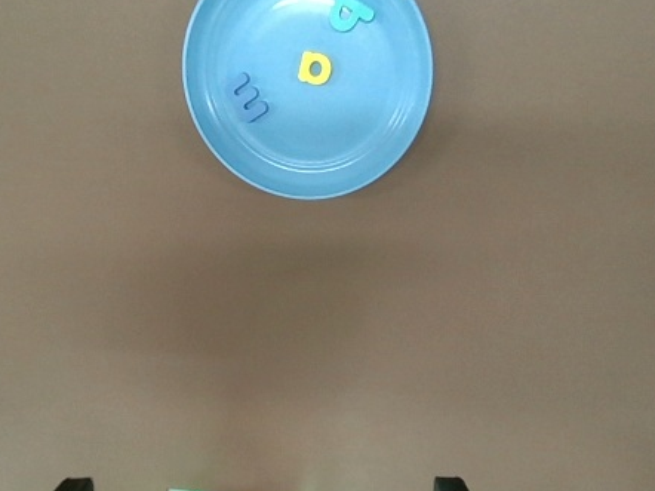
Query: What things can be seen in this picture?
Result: There is a blue plate holding three letter shapes in yellow, teal and blue, on a brown surface, with two dark gripper tips and a bit of something green at the bottom edge.
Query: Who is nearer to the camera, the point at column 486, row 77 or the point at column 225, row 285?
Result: The point at column 486, row 77.
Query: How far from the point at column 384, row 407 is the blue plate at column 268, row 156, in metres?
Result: 0.290m.
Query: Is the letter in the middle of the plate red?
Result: No, it's yellow.
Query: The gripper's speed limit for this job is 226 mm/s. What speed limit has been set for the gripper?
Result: The gripper's speed limit is 226 mm/s.
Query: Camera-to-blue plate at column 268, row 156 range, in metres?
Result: 0.495m.
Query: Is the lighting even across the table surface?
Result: No, there are soft, dark shadows across parts of the brown surface.
